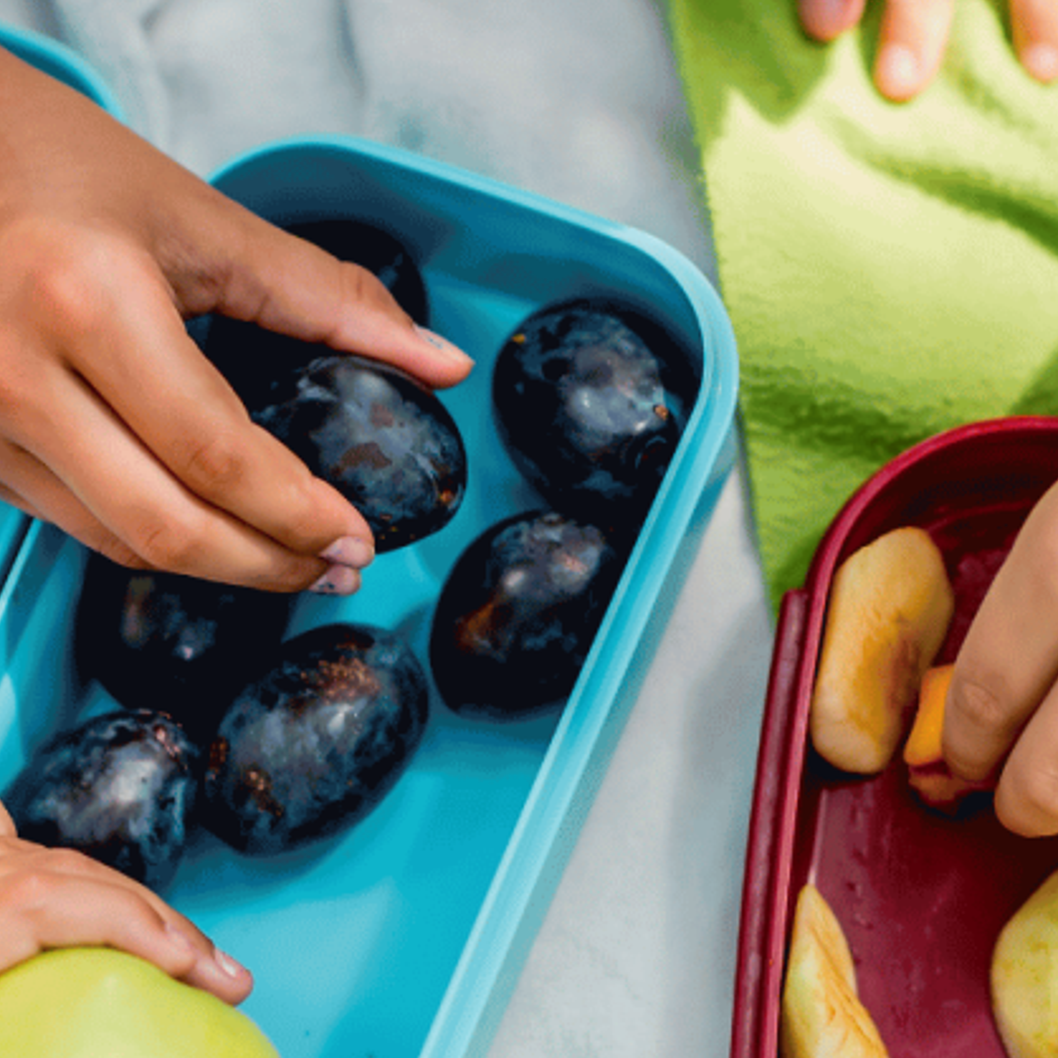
Quick one: is the dark purple plum at (593, 408) under 70 mm wide? Yes or no?

yes

Give the depth of the dark purple plum at (593, 408) relative to the camera. Report lengths in millimeters. No need to be exact. Answer in a sentence.

I'd say 423 mm.

